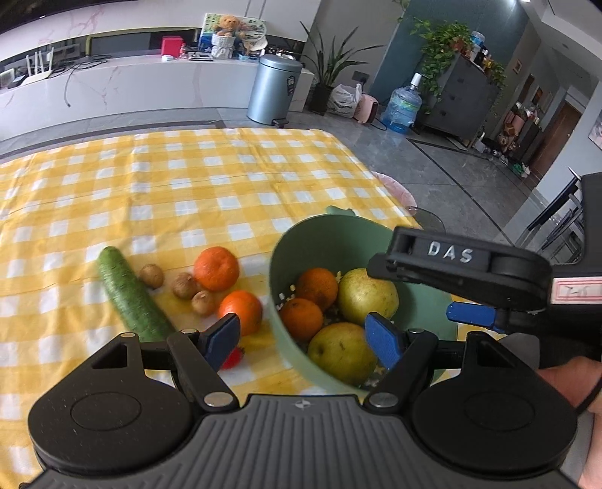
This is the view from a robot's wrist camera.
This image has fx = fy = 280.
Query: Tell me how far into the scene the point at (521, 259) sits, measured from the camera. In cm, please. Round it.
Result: 9 cm.
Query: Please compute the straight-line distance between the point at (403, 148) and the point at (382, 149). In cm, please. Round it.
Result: 29 cm.
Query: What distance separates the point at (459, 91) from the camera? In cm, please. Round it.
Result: 216 cm.
